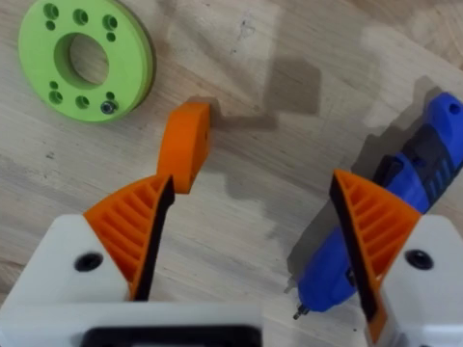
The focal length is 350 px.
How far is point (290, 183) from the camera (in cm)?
29.7
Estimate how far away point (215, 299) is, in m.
0.355
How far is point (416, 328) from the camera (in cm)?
8.3
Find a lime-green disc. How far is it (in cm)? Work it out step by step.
Position in the image: (58, 19)
Edge pixels: (21, 61), (152, 61)
Span in the image = 152 − 21 = 131 px
Real span ≈ 9.0 cm
Depth = focal length × real span / span in the image = 350 × 9.0 / 131 = 24.0 cm
